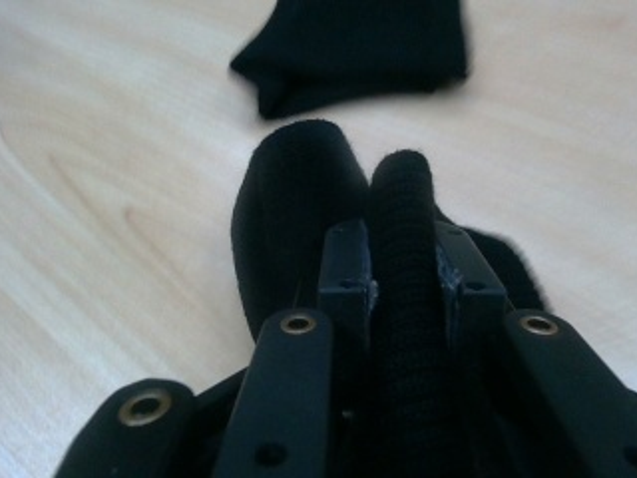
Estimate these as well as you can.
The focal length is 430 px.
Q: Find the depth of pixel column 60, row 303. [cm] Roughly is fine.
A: 15
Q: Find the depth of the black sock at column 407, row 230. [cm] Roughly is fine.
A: 9
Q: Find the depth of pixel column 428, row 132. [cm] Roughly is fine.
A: 18
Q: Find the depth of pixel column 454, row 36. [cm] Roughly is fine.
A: 18
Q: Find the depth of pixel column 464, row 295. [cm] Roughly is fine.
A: 7
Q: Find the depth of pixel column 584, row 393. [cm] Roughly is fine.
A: 5
